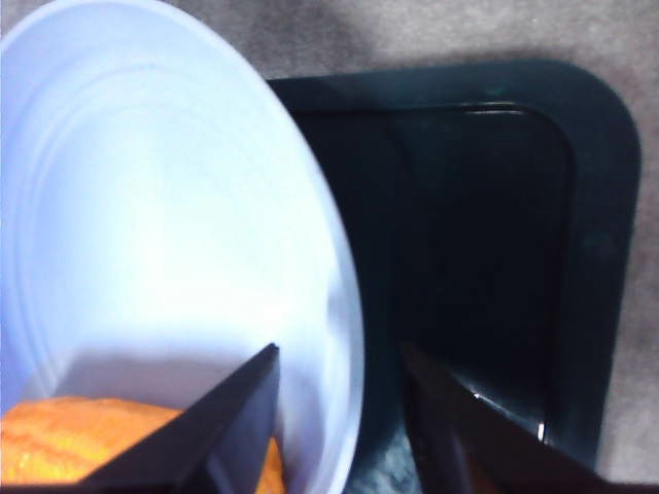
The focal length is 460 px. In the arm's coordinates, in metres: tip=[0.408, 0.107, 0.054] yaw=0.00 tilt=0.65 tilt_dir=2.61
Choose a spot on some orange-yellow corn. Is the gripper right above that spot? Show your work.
Orange-yellow corn: at (72, 437)
Going straight down, the gripper lands at: (342, 356)
Offset right in the picture: about -0.084 m
Offset up in the picture: about -0.035 m
Picture right, in the arm's axes = (cos(yaw), sin(yaw)) = (cos(0.00), sin(0.00)) = (1.000, 0.000)
Picture up, in the arm's axes = (-sin(yaw), cos(yaw)) = (0.000, 1.000)
Move = offset right * picture right + offset up * picture up = -0.084 * (1.000, 0.000) + (-0.035) * (0.000, 1.000) = (-0.084, -0.035) m
Goal = tip + move = (0.408, 0.107) + (-0.084, -0.035) = (0.324, 0.072) m
Length of the move = sqrt((-0.084)^2 + (-0.035)^2) = 0.091 m
Lined up (within 0.02 m)? 0.091 >= 0.02, so no
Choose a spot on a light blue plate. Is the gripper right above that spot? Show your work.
Light blue plate: at (155, 206)
Going straight down, the gripper lands at: (342, 356)
Offset right in the picture: about -0.087 m
Offset up in the picture: about 0.040 m
Picture right, in the arm's axes = (cos(yaw), sin(yaw)) = (cos(0.00), sin(0.00)) = (1.000, 0.000)
Picture up, in the arm's axes = (-sin(yaw), cos(yaw)) = (0.000, 1.000)
Move = offset right * picture right + offset up * picture up = -0.087 * (1.000, 0.000) + 0.040 * (0.000, 1.000) = (-0.087, 0.040) m
Goal = tip + move = (0.408, 0.107) + (-0.087, 0.040) = (0.321, 0.147) m
Length of the move = sqrt((-0.087)^2 + 0.040^2) = 0.096 m
Lined up (within 0.02 m)? 0.096 >= 0.02, so no
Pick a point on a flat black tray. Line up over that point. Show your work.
Flat black tray: at (484, 206)
Going straight down, the gripper lands at: (342, 356)
Offset right in the picture: about 0.031 m
Offset up in the picture: about 0.041 m
Picture right, in the arm's axes = (cos(yaw), sin(yaw)) = (cos(0.00), sin(0.00)) = (1.000, 0.000)
Picture up, in the arm's axes = (-sin(yaw), cos(yaw)) = (0.000, 1.000)
Move = offset right * picture right + offset up * picture up = 0.031 * (1.000, 0.000) + 0.041 * (0.000, 1.000) = (0.031, 0.041) m
Goal = tip + move = (0.408, 0.107) + (0.031, 0.041) = (0.439, 0.148) m
Length of the move = sqrt(0.031^2 + 0.041^2) = 0.051 m
Already lined up (within 0.02 m)? 0.051 >= 0.02, so no
